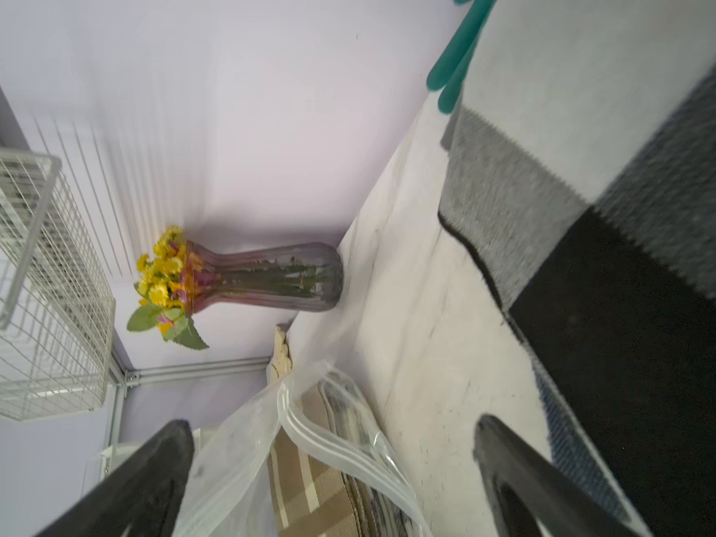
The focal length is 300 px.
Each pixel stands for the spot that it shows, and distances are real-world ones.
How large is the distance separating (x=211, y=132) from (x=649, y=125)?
12.65 inches

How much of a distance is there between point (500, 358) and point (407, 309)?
109 mm

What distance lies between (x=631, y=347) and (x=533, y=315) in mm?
42

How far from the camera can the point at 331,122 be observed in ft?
1.068

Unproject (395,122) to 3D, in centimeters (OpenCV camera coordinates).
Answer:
(4.1, -15.6, 34.9)

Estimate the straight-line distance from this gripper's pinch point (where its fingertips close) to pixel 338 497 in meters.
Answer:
0.290

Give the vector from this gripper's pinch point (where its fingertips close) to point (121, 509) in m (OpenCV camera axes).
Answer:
(-0.043, 0.000, -0.034)

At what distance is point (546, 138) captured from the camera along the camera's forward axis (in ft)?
0.426

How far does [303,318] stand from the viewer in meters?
0.628

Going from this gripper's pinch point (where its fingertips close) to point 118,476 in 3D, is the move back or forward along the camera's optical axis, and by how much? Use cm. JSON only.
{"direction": "back", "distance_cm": 3.0}

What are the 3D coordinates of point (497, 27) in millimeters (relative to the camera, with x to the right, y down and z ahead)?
(57, -93, 129)

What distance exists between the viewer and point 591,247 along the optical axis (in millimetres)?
128

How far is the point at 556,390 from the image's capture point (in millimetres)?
163

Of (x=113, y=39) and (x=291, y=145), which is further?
(x=291, y=145)

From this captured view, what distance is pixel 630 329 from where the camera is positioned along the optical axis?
0.414 feet

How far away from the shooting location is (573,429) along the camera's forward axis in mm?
167

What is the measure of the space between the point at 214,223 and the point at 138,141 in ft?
0.453

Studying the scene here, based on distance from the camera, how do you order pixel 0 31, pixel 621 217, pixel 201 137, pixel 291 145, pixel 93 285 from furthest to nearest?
pixel 93 285, pixel 291 145, pixel 201 137, pixel 0 31, pixel 621 217

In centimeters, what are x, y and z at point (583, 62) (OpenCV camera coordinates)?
(7.6, -6.5, 10.9)

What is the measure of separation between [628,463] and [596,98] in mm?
136

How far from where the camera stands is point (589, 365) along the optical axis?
0.144m

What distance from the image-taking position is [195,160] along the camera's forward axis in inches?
12.37

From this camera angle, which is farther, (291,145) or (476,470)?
(291,145)

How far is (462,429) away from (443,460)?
0.040 metres

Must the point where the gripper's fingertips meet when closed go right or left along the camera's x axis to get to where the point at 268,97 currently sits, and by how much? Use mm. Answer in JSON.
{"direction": "left", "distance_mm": 79}

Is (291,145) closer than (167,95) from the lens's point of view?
No

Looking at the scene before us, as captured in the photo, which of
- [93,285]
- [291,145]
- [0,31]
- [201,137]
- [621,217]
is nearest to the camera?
[621,217]
